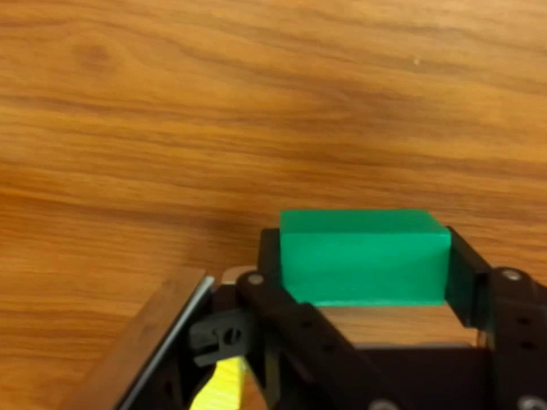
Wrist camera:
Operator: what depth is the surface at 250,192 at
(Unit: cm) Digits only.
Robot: 20.1
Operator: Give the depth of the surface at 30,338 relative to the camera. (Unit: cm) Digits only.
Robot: 23.2
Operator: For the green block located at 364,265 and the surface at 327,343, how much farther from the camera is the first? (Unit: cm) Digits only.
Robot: 5.8
